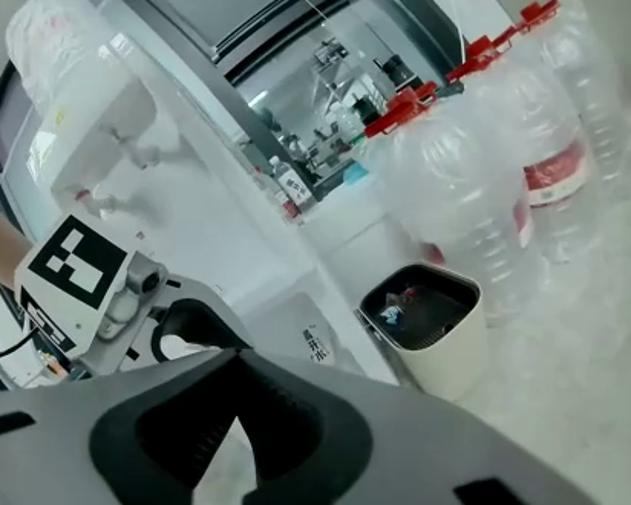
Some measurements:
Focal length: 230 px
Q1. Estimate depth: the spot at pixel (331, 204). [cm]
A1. Roughly 69.9cm from the viewpoint.

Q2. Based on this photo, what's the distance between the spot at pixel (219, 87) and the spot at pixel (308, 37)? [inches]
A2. My estimate is 21.9in.

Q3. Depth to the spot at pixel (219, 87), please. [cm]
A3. It's roughly 70.4cm from the lens.

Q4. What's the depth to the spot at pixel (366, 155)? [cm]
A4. Its depth is about 50.6cm.

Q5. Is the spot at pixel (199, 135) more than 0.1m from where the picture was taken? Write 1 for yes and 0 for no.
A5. 1

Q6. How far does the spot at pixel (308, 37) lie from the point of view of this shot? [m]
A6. About 0.876m.

